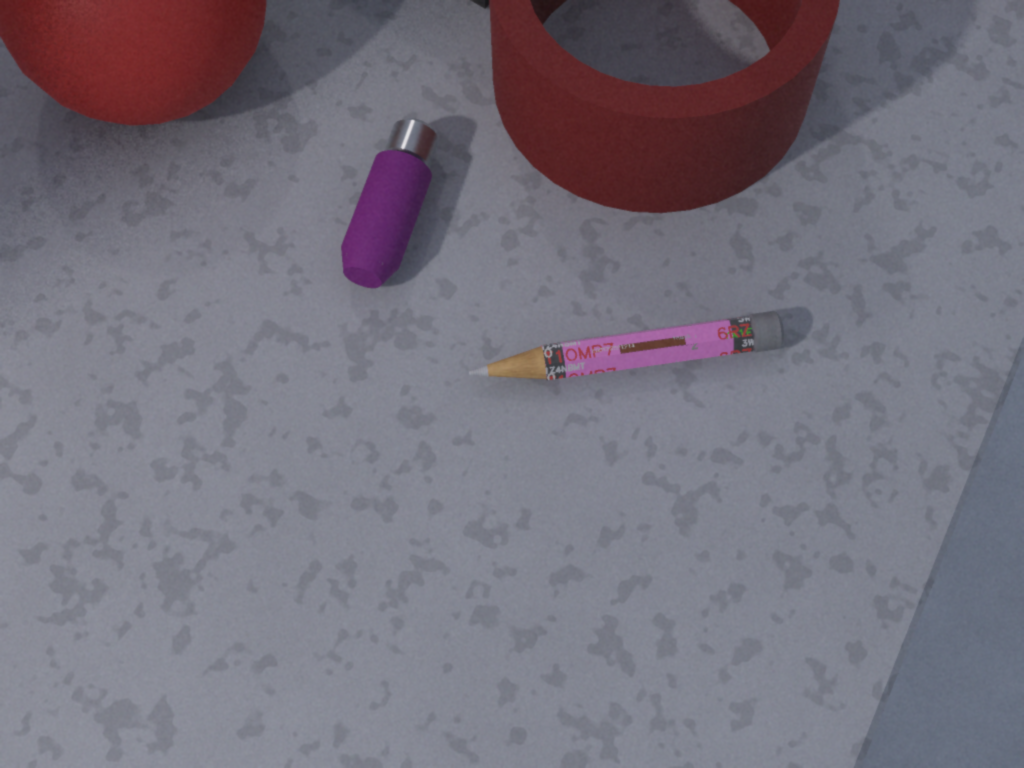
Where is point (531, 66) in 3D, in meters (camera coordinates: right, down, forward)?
(0.005, -0.084, 0.365)

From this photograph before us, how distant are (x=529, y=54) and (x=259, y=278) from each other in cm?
10.0

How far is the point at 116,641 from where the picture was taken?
0.354 m

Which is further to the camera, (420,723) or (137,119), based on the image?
(137,119)

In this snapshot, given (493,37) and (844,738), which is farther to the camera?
(493,37)

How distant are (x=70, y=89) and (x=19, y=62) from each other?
1.8 cm

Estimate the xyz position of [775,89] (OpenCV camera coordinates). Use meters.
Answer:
(0.069, -0.077, 0.361)

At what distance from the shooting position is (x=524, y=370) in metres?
0.374

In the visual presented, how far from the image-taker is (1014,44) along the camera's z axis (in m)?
0.424

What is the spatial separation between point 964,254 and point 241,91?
219mm

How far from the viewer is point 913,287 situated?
0.391 meters

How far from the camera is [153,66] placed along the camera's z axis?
370 millimetres

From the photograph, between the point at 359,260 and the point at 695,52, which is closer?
the point at 359,260

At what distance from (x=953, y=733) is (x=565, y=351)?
0.807 metres

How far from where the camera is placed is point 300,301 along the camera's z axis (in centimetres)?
39.2

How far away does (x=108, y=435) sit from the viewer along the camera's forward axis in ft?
1.235

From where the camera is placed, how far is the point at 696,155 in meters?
0.375
